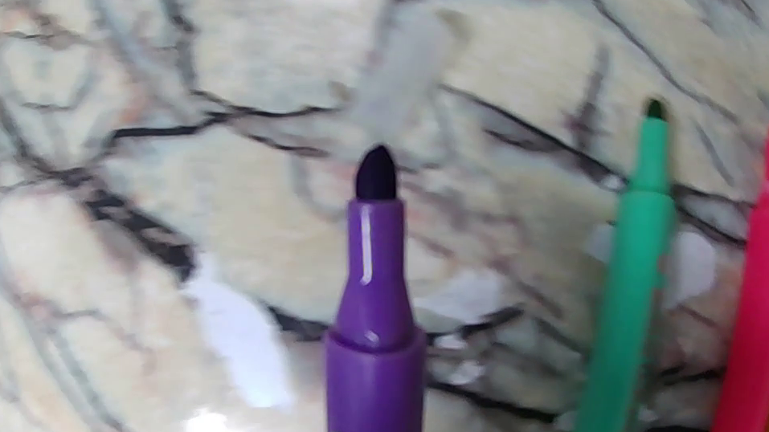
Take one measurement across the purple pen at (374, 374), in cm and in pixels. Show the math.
Actual span ≈ 1.4 cm
Endpoints: (326, 374), (424, 374)
Apparent span = 424 - 326 = 98 px
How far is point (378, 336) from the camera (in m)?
0.069
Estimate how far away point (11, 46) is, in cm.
21.4
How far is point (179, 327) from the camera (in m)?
0.155
